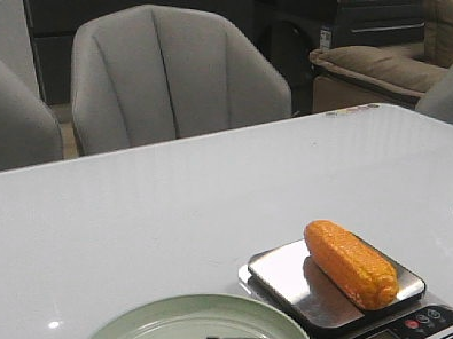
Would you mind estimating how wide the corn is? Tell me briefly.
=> Looks like 4.6 centimeters.
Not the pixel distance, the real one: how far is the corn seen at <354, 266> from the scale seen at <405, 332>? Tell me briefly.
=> About 7.5 centimeters, straight-line.
